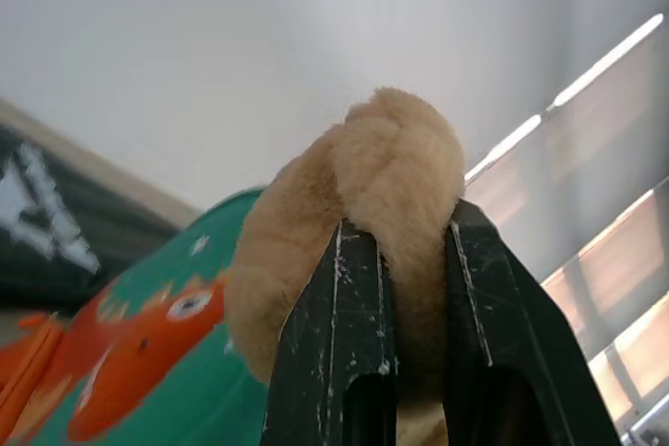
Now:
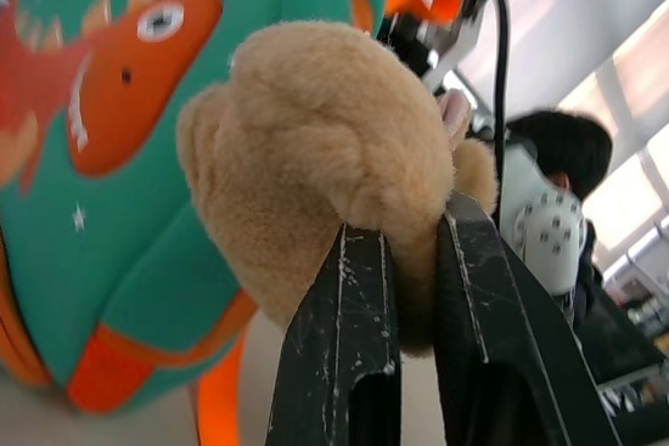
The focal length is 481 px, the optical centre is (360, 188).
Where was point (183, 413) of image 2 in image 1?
out of view
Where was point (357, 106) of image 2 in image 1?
moved
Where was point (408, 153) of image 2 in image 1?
moved
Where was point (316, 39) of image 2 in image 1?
moved
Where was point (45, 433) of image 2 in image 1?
out of view
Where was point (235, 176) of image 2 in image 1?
moved
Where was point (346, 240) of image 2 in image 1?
on the gripper
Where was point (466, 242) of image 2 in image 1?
on the gripper
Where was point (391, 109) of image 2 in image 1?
moved
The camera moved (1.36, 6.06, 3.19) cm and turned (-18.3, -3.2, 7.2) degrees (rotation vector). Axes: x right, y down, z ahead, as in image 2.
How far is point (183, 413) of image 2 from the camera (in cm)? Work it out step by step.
Match in image 1: out of view, so can't triangulate
Depth by eye ≈ 26.4 cm
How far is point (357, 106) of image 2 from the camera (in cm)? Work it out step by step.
Match in image 1: it moved, so can't triangulate
Depth by eye ≈ 8.0 cm
